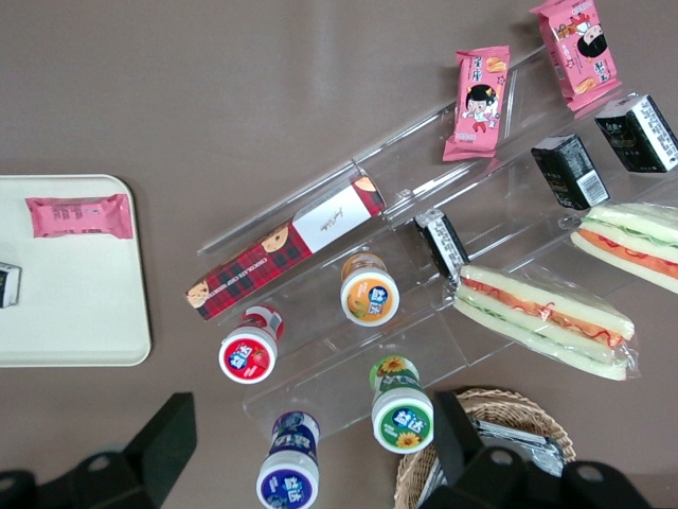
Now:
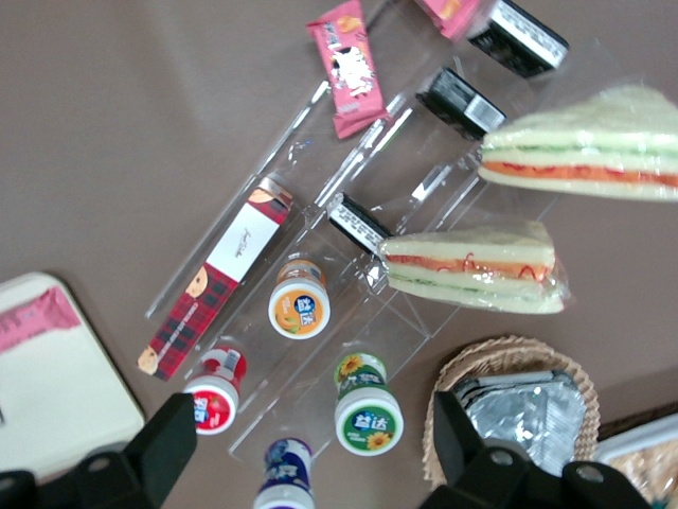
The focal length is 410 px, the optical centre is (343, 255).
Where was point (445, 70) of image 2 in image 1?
[576, 138]
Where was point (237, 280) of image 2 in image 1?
[312, 251]
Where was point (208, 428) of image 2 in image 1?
[241, 377]
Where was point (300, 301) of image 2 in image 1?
[375, 291]
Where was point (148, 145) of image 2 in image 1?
[264, 100]
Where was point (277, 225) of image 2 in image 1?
[369, 215]
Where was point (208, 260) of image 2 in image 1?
[293, 223]
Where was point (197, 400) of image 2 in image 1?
[243, 347]
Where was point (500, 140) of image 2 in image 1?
[607, 215]
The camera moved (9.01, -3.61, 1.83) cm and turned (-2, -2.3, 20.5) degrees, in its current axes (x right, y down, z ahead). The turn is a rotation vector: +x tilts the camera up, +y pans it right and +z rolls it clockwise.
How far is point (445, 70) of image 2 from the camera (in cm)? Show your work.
Match in image 1: (576, 138)
Lens distortion: small
With the camera's turn undone = (576, 138) rotated by (2, 2.3, -20.5) degrees = (540, 40)
Shift in x = 540 − 445 = 95 px
Pixels from centre = 540 − 343 = 197 px
Depth = (focal length × move right − pixels from centre × move ahead) ÷ shift = (410 × 9.01 − 197 × 1.83) ÷ 95 = (3694.1 − 360.51) ÷ 95 = 3333.59 ÷ 95 = 35.1 cm
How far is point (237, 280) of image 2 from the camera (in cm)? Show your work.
Match in image 1: (312, 251)
Lens distortion: small
With the camera's turn undone = (312, 251) rotated by (2, 2.3, -20.5) degrees = (326, 245)
Shift in x = 326 − 237 = 89 px
Pixels from centre = 326 − 343 = -17 px
Depth = (focal length × move right − pixels from centre × move ahead) ÷ shift = (410 × 9.01 − (-17) × 1.83) ÷ 89 = (3694.1 − (-31.11)) ÷ 89 = 3725.21 ÷ 89 = 41.9 cm
